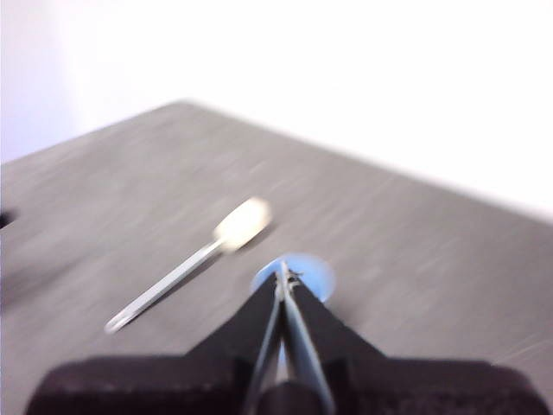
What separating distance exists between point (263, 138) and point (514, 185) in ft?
1.770

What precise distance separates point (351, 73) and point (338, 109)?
0.085 m

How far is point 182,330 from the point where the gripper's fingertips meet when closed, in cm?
41.1

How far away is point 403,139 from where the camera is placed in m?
0.816

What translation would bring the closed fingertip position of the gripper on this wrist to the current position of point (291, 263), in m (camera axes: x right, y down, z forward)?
(0.012, 0.059, 0.448)

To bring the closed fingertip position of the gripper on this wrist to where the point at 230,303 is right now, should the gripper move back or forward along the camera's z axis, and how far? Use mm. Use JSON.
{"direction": "forward", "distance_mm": 405}

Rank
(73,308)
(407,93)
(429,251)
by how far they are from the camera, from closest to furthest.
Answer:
(73,308)
(429,251)
(407,93)

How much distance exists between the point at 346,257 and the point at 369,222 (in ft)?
0.340

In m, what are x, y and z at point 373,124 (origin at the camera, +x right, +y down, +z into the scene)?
(0.193, -0.176, 0.835)

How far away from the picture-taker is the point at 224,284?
1.853 ft

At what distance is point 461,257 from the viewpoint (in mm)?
630

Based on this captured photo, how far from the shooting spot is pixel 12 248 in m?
0.605

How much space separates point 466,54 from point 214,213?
0.519 m

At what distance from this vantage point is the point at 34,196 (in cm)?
71.4

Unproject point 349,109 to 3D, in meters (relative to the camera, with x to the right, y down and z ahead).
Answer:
(0.144, -0.211, 0.848)

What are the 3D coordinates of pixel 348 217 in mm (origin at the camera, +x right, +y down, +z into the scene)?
(118, 20, 706)

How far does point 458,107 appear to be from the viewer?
0.726 metres

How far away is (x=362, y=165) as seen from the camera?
85.7 centimetres

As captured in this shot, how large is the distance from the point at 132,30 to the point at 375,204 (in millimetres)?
837

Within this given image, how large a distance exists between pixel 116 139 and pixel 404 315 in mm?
727

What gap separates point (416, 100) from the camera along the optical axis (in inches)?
30.01

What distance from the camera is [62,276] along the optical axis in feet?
1.850

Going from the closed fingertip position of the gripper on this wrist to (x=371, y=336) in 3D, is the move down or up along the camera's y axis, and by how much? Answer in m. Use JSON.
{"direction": "down", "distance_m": 0.143}

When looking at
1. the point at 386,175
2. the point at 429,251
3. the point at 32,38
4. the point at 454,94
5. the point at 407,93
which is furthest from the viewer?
the point at 32,38

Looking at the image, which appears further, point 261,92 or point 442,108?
point 261,92

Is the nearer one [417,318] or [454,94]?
[417,318]

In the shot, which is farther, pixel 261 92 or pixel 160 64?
pixel 160 64
